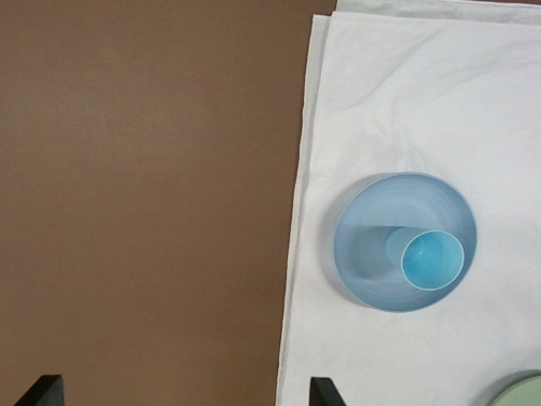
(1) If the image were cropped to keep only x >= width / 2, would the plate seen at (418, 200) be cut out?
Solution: No
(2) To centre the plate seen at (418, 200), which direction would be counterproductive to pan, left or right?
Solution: Left
